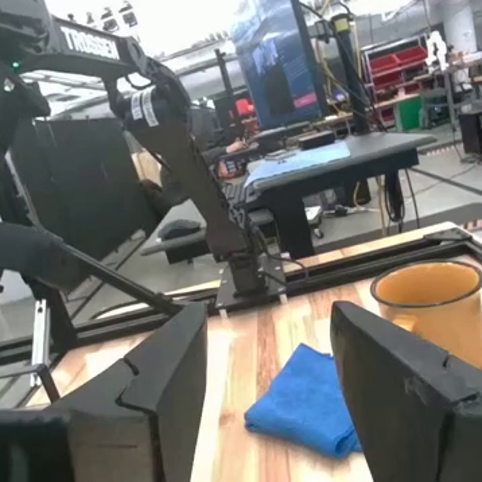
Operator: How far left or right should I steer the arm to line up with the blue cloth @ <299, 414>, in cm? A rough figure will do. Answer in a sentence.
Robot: The lateral move that lines the hand up with the blue cloth @ <299, 414> is 6 centimetres right.
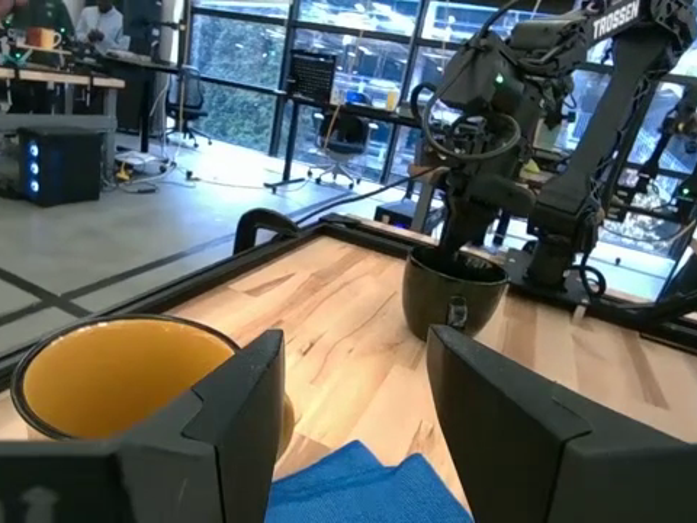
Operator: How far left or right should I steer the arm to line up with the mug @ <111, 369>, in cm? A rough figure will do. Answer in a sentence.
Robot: The lateral move that lines the hand up with the mug @ <111, 369> is 13 centimetres left.
